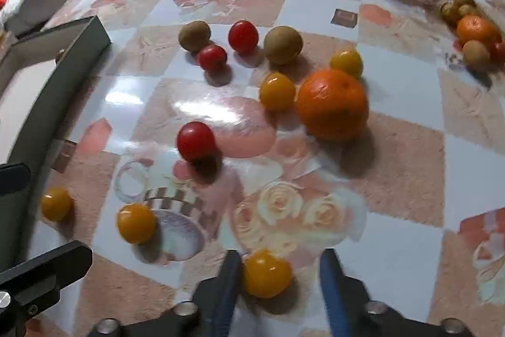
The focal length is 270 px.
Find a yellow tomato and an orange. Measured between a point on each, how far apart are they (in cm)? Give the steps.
Yellow tomato: pixel (277, 90), depth ~ 13.9 cm
Orange: pixel (332, 100), depth ~ 12.0 cm
Gap in the image plane ~ 2.9 cm
Depth gap = 13.9 - 12.0 = 1.9 cm
Distance = sqrt(gap in the image plane**2 + depth gap**2) = sqrt(2.9**2 + 1.9**2) = 3.5 cm
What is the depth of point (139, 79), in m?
0.169
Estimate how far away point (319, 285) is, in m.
0.123
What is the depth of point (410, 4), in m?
0.193
